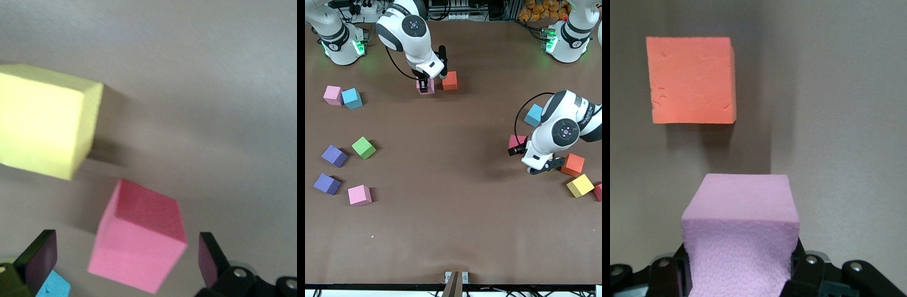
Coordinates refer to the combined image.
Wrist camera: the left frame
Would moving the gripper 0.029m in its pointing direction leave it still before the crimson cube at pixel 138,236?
no

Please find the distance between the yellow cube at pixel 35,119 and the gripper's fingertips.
10.0cm

